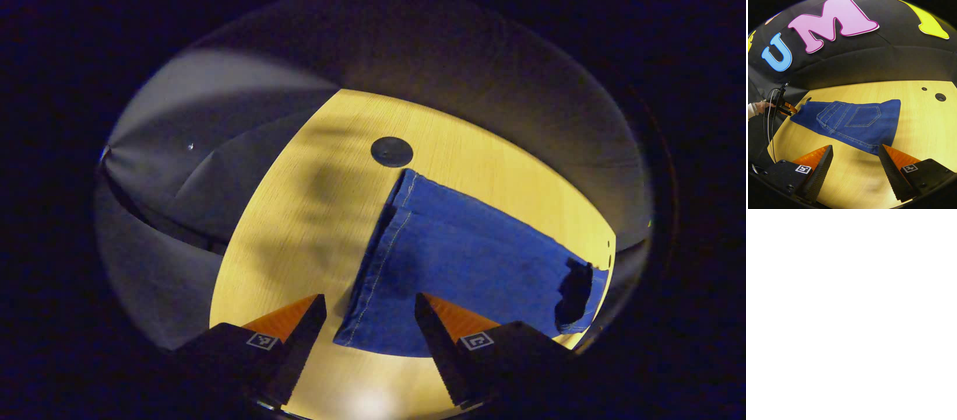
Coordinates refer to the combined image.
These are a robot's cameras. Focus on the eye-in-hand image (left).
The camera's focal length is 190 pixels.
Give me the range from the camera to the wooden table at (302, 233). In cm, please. 18.5 centimetres.
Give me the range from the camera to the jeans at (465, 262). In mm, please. 177 millimetres.
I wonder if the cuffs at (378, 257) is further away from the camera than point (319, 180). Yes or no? No.
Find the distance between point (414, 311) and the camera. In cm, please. 15.7 centimetres.
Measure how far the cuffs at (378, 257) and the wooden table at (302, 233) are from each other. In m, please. 0.083 metres.
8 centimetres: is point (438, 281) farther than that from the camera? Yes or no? Yes.
